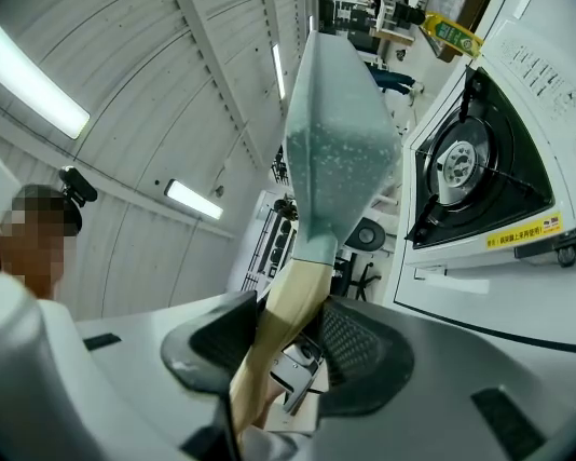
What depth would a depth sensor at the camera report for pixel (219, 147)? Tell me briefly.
It's 248cm away.
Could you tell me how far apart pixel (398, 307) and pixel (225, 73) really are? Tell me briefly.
About 288cm, straight-line.
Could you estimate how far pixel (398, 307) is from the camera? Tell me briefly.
33cm or so.
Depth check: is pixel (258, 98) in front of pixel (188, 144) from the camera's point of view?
No
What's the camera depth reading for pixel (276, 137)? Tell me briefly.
I'd estimate 432cm.
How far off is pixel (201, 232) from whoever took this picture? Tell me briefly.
I'd estimate 282cm.
